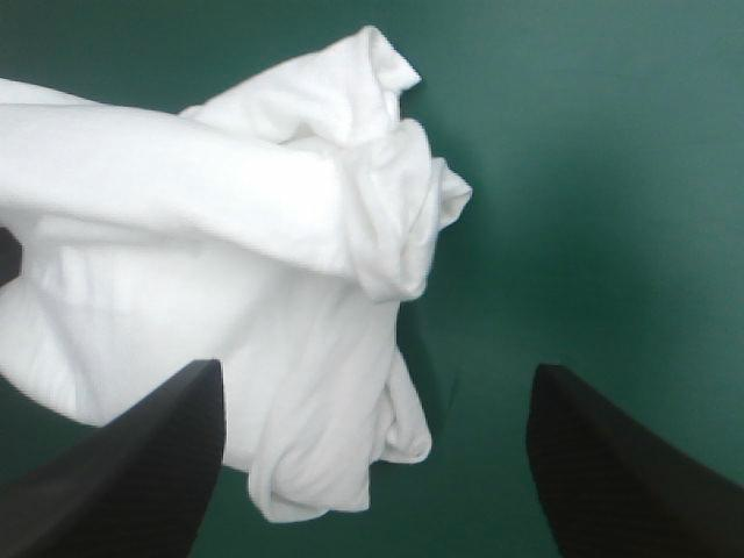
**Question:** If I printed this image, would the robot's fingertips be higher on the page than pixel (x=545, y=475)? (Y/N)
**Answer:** Y.

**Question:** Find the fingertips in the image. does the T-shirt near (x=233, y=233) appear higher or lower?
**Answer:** In the image, the T-shirt near (x=233, y=233) appears higher than the fingertips.

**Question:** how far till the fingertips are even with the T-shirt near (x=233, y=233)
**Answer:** Roughly 6.1 centimetres ahead of the tips.

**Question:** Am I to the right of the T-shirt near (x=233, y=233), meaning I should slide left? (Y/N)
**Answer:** Y

